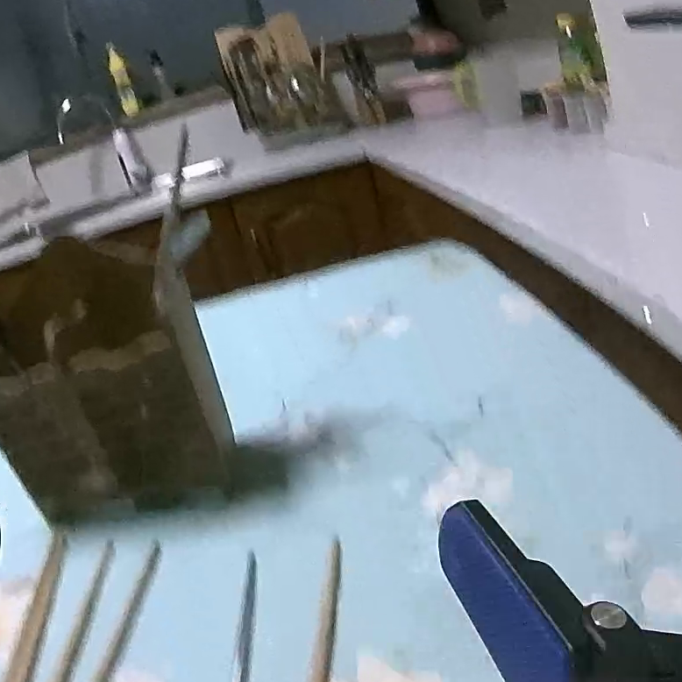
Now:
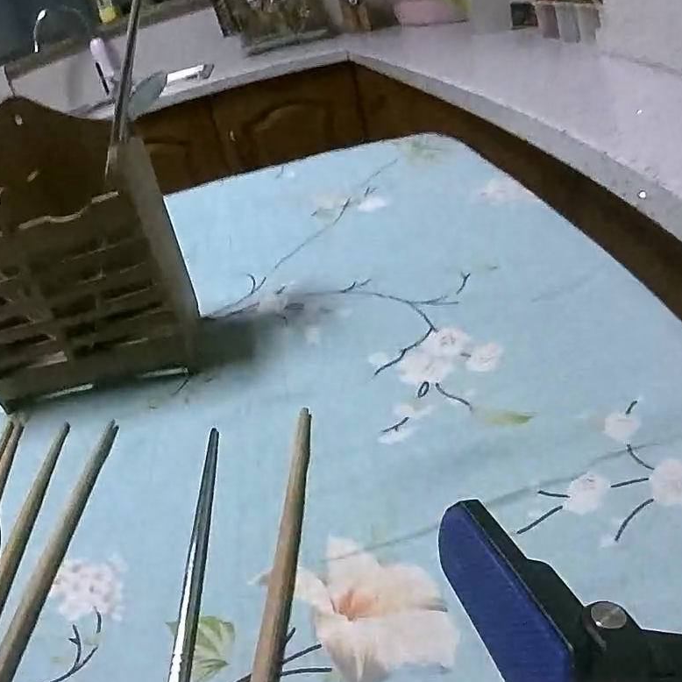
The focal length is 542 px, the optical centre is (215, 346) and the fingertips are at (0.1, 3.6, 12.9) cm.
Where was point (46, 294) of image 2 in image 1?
[93, 422]
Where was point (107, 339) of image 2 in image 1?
[149, 465]
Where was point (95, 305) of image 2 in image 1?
[139, 434]
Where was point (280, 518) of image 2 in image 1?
[313, 637]
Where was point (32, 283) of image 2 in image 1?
[80, 411]
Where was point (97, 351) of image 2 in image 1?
[139, 476]
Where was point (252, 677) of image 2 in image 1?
out of view
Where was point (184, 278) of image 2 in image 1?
[220, 407]
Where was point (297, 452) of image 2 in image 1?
[328, 576]
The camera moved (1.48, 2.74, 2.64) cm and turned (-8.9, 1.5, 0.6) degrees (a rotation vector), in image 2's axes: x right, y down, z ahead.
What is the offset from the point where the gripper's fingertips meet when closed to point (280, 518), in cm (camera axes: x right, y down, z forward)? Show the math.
Match in image 1: (313, 637)
Lens distortion: too large to triangulate
Depth by eye ~ 21.7 cm
Right of the camera ~ 2.7 cm
Down from the camera ~ 7.2 cm
From the fingertips = (right, down, depth) - fingertips = (2.7, 7.2, 21.7) - (0.1, 3.6, 12.9) = (2.6, 3.6, 8.8) cm
Would the fingertips close on that exact spot? no
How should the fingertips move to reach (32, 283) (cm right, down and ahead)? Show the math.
Match in image 1: (80, 411)
Lens distortion: too large to triangulate
Depth by eye ~ 29.5 cm
Right of the camera ~ -10.4 cm
Down from the camera ~ -3.6 cm
From the fingertips = (right, down, depth) - fingertips = (-10.4, -3.6, 29.5) - (0.1, 3.6, 12.9) = (-10.5, -7.2, 16.6) cm
Would the fingertips close on that exact spot? no
